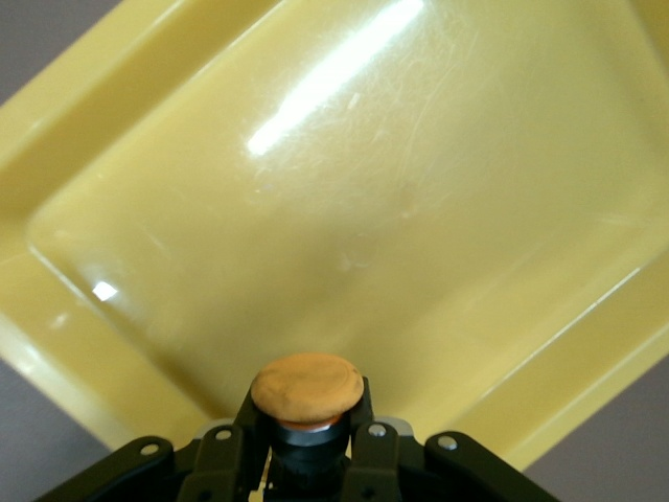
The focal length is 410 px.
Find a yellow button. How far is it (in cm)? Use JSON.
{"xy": [300, 387], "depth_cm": 13.2}
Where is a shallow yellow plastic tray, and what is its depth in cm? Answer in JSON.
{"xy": [416, 188], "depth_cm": 19.3}
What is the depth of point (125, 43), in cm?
14.2
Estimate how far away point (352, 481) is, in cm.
8.9
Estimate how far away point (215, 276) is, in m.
0.19
